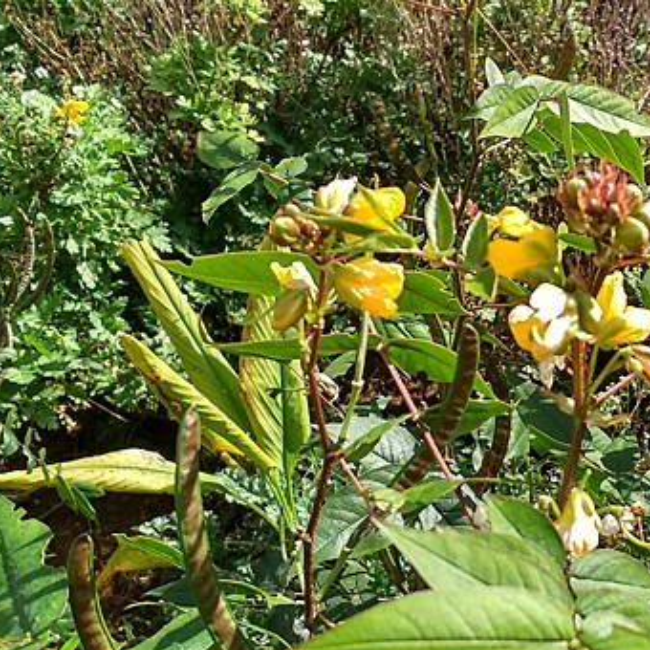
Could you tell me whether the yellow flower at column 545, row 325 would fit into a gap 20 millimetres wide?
No
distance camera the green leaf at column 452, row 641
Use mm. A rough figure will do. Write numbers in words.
Three hundred eighty-nine millimetres
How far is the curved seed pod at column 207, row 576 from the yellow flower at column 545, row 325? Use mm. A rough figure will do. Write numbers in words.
One hundred fifty millimetres
